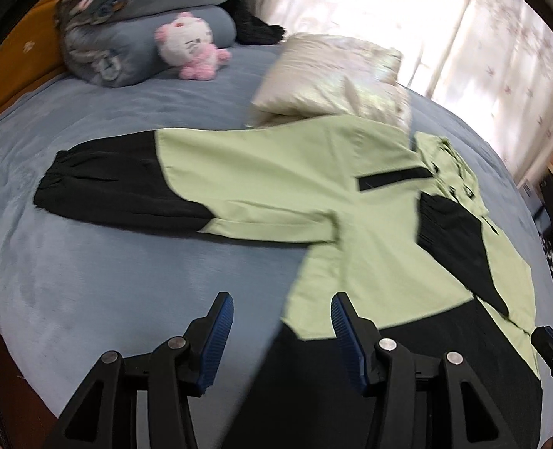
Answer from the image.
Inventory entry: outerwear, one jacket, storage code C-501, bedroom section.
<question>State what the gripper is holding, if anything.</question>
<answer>nothing</answer>
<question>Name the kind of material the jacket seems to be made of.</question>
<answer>fabric</answer>
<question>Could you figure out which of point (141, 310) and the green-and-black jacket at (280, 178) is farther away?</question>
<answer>The green-and-black jacket at (280, 178).</answer>
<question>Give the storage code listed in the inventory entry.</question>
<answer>C-501</answer>
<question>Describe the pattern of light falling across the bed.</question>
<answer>small dappled spots of light</answer>
